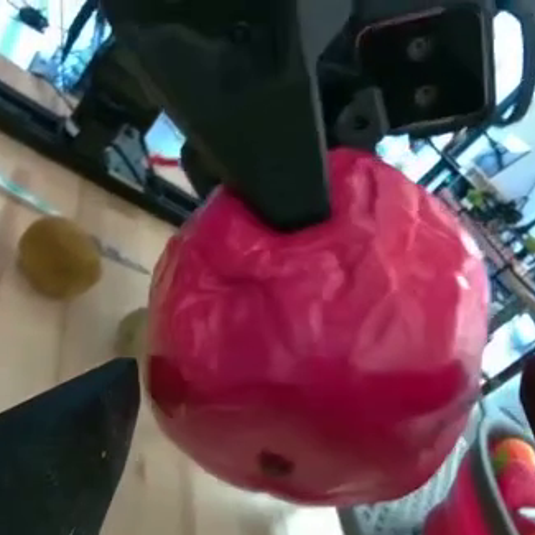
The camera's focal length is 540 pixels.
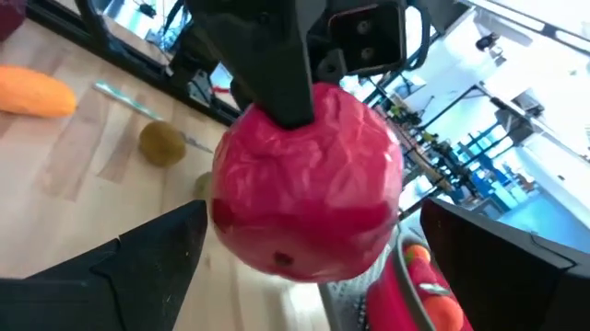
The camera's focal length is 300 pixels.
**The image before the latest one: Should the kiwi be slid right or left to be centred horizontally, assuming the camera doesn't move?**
right

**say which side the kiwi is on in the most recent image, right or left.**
left

